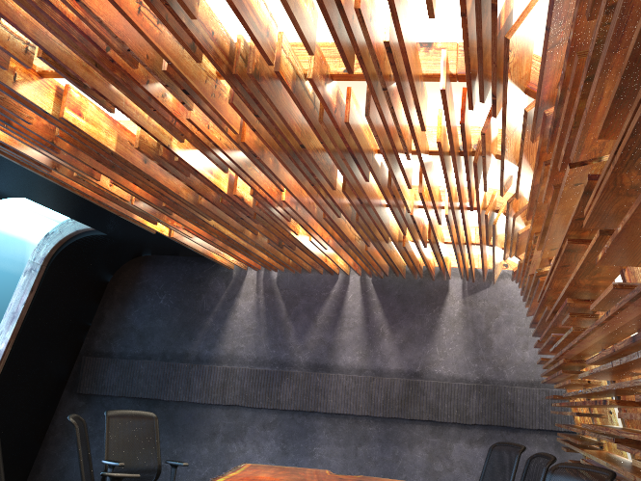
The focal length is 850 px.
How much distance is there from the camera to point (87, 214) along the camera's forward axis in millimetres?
8485

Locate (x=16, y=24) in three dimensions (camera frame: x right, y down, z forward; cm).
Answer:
(-130, -93, 360)

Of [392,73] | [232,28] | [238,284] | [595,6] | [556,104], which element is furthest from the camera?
[238,284]

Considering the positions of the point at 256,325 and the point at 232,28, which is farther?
the point at 256,325

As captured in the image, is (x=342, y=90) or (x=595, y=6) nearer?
(x=595, y=6)

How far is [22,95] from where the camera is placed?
4.56 meters

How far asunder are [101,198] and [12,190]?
0.97m

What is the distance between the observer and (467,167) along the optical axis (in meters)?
5.23

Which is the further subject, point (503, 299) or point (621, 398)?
point (503, 299)

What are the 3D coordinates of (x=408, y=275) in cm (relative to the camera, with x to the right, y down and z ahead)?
(108, 42, 1043)

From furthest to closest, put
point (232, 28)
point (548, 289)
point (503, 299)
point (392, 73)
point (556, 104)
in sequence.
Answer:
point (503, 299)
point (548, 289)
point (232, 28)
point (392, 73)
point (556, 104)

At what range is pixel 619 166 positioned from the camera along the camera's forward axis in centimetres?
256

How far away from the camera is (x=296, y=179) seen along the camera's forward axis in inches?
230

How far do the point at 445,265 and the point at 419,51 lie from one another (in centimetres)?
512

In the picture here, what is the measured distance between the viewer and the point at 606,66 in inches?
96.3

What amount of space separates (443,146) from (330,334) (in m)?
5.75

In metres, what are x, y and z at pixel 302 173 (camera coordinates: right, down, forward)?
(-0.12, -0.45, 5.73)

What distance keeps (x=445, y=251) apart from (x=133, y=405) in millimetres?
4475

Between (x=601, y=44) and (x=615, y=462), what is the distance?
317 centimetres

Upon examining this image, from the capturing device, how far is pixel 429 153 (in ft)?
18.4

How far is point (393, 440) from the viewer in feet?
33.2

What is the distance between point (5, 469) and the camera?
10.3 metres

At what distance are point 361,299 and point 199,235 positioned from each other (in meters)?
2.68
